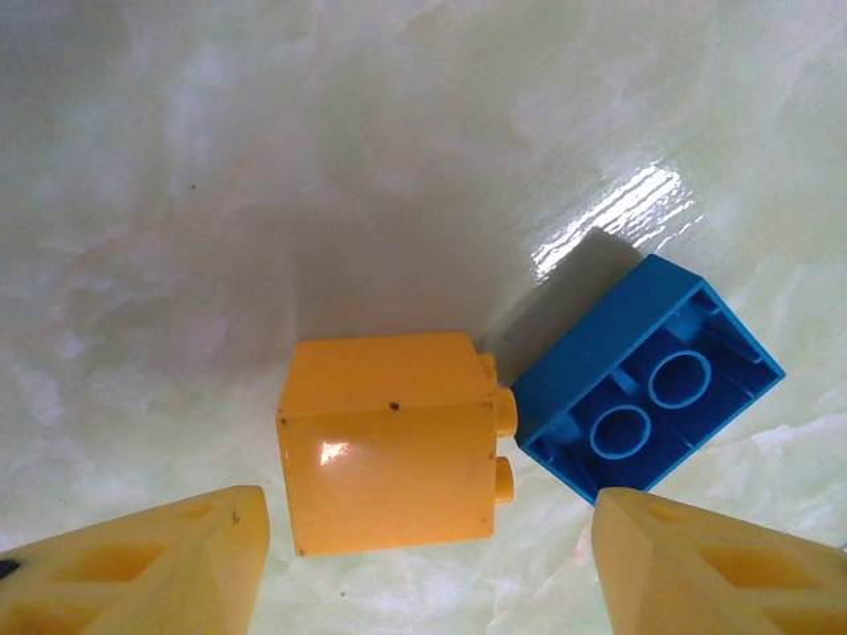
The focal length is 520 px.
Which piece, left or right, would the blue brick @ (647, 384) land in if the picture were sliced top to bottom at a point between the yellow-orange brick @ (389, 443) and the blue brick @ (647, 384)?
right
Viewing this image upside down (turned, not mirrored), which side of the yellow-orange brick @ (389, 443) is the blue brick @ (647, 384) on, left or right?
left
